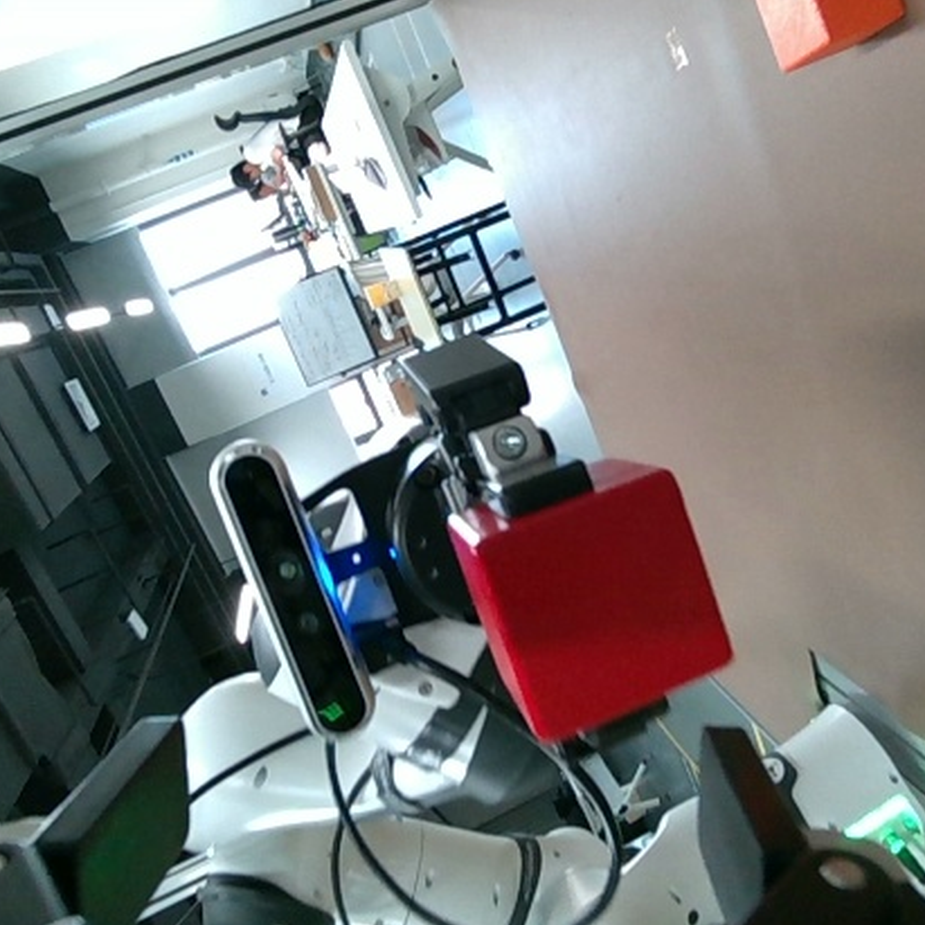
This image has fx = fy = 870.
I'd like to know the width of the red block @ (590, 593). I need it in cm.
6 cm.
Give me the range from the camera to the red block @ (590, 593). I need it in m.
0.25 m.
